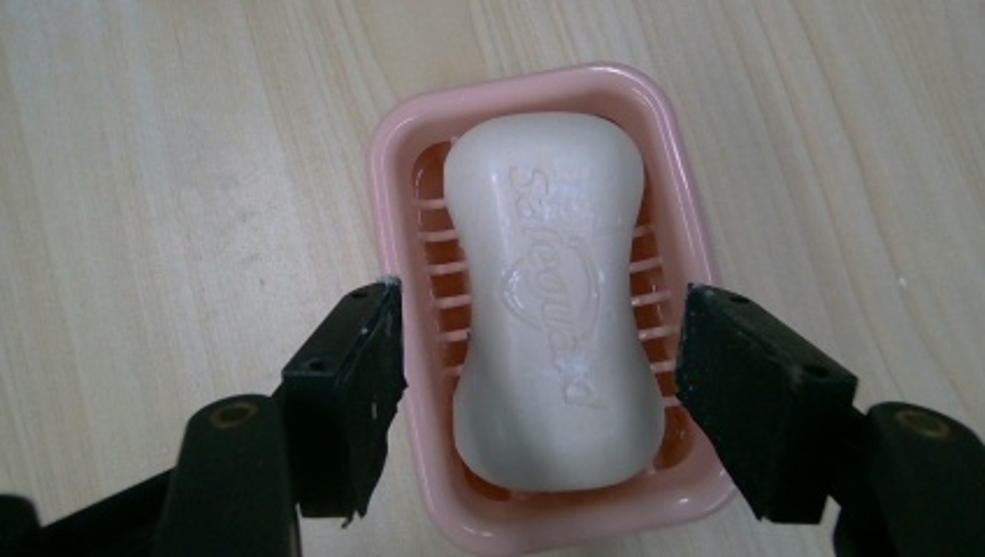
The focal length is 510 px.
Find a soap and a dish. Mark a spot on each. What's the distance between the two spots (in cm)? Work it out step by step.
Soap: at (551, 288), depth ≈ 11.5 cm
Dish: at (396, 140), depth ≈ 13.6 cm
Difference in the image plane ≈ 5.6 cm
Depth difference = 13.6 - 11.5 = 2.1 cm
Distance = √(difference in the image plane² + depth difference²) = √(5.6² + 2.1²) = 6.0 cm
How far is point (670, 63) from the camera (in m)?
0.17
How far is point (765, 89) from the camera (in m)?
0.17
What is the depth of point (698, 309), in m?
0.09
